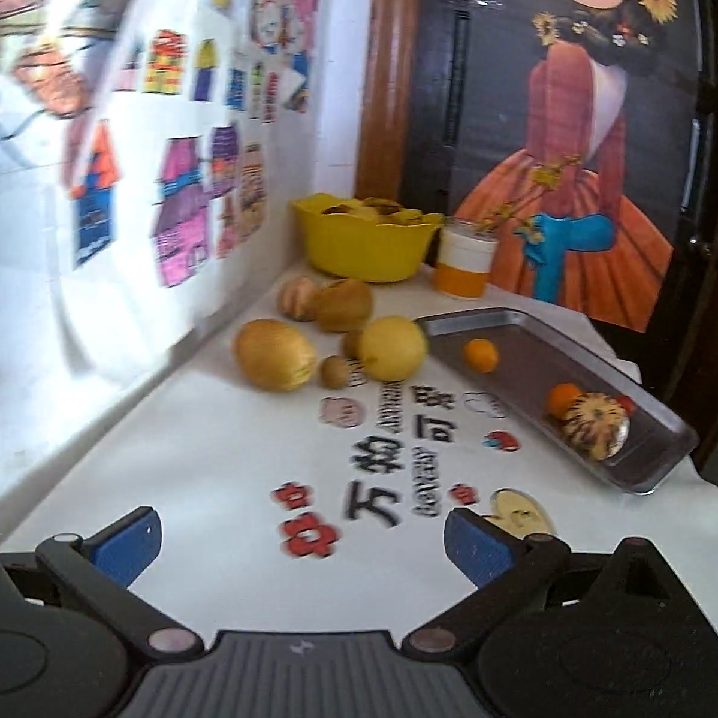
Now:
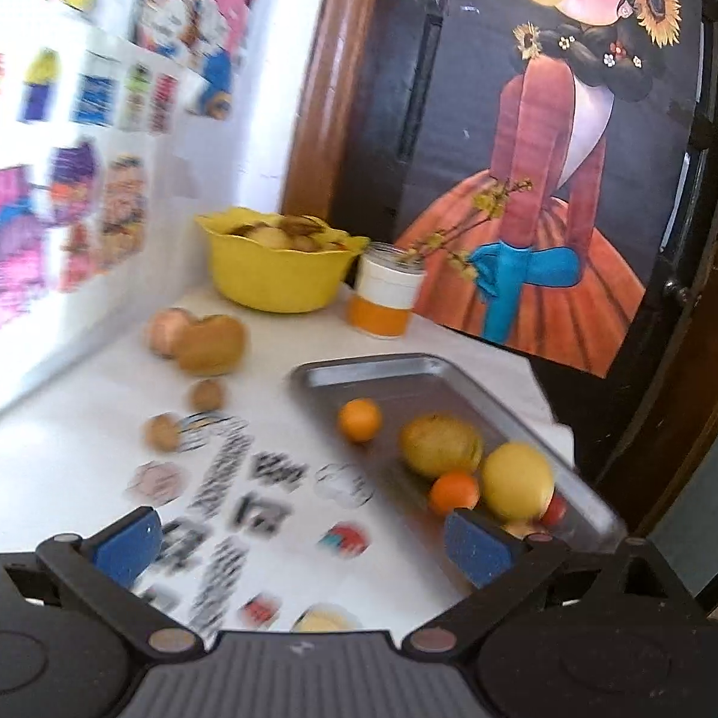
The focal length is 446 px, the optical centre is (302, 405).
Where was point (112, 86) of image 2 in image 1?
[244, 77]
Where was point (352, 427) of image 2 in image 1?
[479, 360]
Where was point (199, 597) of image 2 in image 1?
[416, 487]
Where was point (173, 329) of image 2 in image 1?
[306, 293]
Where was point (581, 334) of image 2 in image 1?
[620, 293]
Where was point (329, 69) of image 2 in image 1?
[387, 65]
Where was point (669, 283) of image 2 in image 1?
[693, 240]
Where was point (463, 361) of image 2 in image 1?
[536, 314]
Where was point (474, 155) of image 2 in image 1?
[511, 136]
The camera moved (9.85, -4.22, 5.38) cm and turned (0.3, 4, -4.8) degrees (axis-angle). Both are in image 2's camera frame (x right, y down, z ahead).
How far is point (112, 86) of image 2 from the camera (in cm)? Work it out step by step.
Same point in image 1: (244, 77)
Lens distortion: too large to triangulate
Depth by eye ≈ 25.7 cm
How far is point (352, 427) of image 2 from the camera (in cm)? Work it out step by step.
Same point in image 1: (479, 360)
Lens distortion: too large to triangulate
Depth by eye ≈ 33.9 cm
